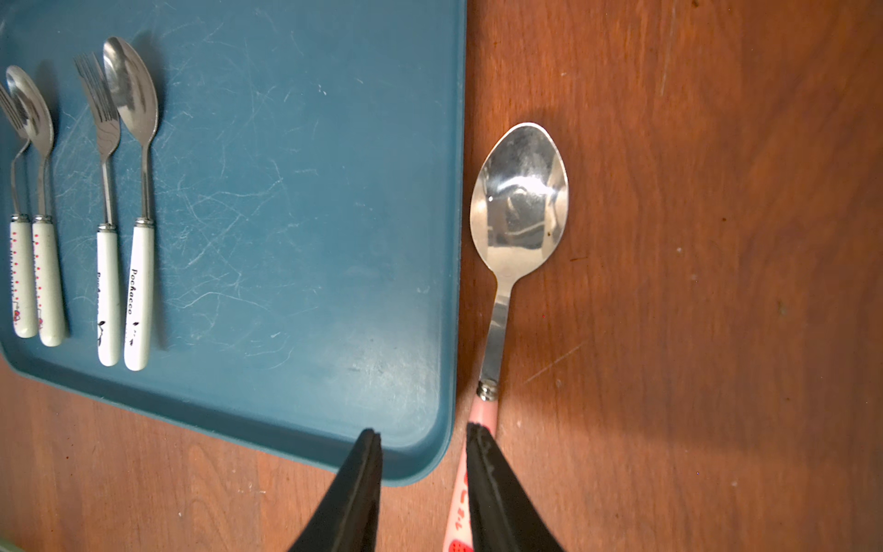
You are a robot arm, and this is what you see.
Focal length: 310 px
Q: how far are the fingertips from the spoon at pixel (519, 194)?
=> Around 3.2 in.
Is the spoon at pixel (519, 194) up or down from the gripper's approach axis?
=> Up.
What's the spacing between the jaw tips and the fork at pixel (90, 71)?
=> Around 11.4 in.
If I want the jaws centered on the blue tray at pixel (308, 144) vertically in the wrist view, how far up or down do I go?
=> Up: 2.9 in.
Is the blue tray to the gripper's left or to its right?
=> Left.
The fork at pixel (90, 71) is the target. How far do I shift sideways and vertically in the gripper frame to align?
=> Left: 8.5 in; up: 4.2 in.
